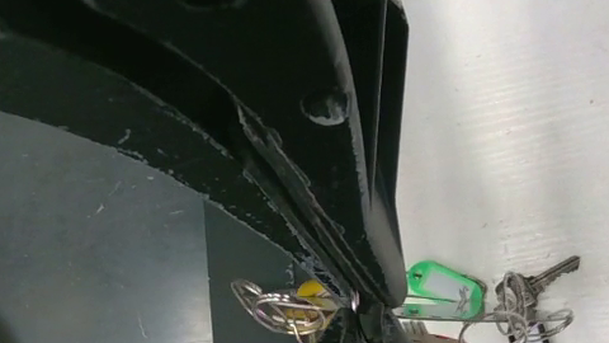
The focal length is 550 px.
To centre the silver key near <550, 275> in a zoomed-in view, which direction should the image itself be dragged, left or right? left
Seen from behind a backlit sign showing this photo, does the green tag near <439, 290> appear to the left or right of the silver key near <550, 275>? right
